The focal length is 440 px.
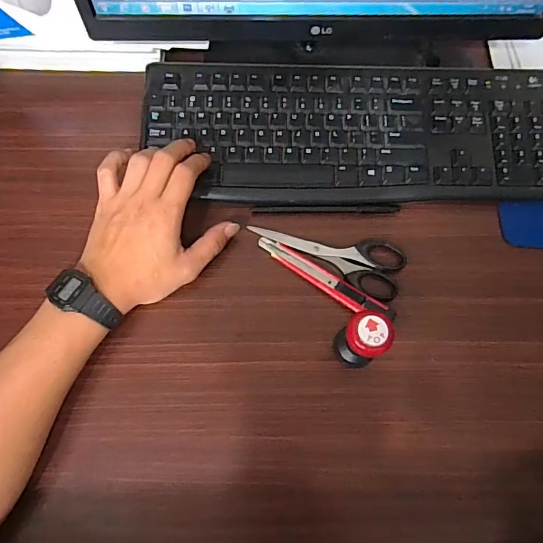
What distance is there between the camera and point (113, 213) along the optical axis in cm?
38.1

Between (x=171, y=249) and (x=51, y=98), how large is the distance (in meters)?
0.26

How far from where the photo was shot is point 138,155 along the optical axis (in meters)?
0.38

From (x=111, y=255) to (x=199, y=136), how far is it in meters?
0.15

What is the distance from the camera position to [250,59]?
49.9 centimetres

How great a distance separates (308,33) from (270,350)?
0.30 meters

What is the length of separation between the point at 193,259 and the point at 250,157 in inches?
4.85

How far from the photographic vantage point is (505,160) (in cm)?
44.3

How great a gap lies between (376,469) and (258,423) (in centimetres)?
10.7

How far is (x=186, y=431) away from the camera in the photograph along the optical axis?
1.242ft

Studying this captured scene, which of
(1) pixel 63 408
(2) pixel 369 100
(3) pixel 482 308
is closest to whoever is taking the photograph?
(1) pixel 63 408

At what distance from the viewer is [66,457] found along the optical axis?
14.23 inches

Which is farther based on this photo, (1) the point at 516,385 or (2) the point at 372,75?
(2) the point at 372,75

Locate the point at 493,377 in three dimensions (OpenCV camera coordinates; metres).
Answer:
(0.202, 0.096, 0.395)

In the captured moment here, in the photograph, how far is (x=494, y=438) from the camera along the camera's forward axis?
1.242 ft

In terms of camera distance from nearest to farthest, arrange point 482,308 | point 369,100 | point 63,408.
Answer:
point 63,408, point 482,308, point 369,100

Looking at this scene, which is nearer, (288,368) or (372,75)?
(288,368)

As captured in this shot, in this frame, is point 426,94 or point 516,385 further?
point 426,94

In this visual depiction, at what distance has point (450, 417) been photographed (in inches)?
15.08

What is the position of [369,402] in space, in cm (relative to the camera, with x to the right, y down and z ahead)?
(8.6, 11.5, 38.3)

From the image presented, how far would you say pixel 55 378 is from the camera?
34.0cm

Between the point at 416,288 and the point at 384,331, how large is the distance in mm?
108

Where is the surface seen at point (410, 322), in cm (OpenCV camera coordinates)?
(12.9, 4.7, 40.4)
